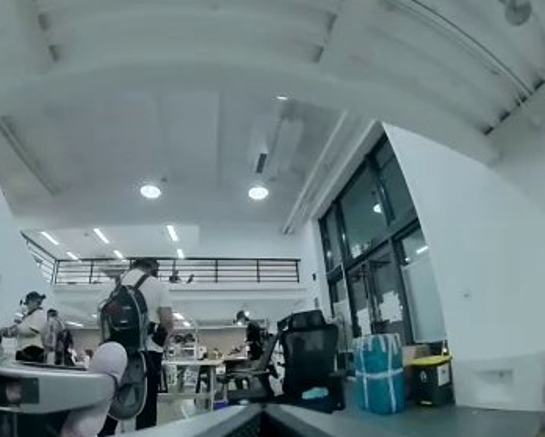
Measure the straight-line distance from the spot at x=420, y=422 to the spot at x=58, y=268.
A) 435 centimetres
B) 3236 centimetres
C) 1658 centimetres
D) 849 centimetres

D)

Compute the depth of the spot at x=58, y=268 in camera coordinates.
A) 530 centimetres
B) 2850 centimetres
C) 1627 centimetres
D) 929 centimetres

A)

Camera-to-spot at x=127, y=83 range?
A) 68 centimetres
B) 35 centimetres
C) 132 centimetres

C)

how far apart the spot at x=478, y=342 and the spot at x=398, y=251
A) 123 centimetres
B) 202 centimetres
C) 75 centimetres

B)

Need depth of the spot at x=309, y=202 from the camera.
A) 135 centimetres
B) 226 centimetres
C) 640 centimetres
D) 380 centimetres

C)

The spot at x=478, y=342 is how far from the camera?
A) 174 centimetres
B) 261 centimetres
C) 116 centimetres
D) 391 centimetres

A)

